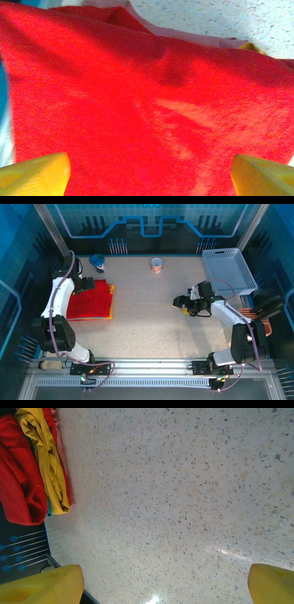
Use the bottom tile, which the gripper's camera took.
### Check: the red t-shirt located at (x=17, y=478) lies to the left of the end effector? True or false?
True

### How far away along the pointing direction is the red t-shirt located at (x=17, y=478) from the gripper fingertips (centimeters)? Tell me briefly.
About 26.8 centimetres along the axis.

